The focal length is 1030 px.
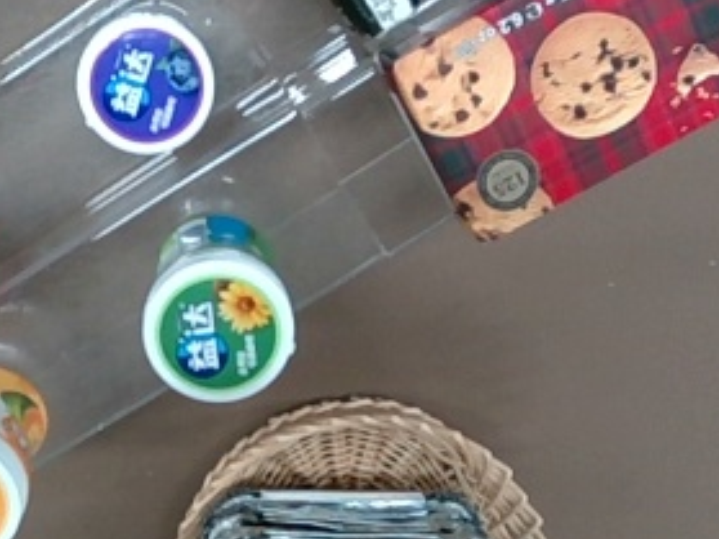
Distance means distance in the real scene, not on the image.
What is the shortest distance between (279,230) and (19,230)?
5.75 inches

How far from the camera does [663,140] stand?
406 millimetres

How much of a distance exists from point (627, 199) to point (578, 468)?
0.562 feet

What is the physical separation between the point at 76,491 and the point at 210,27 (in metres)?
0.29

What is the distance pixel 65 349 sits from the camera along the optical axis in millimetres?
575

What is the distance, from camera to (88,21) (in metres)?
0.53

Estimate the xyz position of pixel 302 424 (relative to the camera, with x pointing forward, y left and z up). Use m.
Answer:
(0.601, 0.034, -0.091)

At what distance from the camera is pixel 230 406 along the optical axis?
1.993 feet

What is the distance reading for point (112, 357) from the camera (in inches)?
22.84

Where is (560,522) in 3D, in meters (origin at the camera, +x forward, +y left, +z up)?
(0.665, -0.125, -0.159)

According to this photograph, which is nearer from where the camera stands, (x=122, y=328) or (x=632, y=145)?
(x=632, y=145)

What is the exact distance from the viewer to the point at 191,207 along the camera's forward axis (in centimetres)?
55.4

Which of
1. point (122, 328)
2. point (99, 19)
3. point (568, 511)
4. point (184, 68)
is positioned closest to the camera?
point (184, 68)

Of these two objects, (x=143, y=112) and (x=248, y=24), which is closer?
(x=143, y=112)

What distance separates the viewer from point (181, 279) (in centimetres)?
38.3

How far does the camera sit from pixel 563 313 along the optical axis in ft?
2.05

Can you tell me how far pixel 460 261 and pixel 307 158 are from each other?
0.11 meters
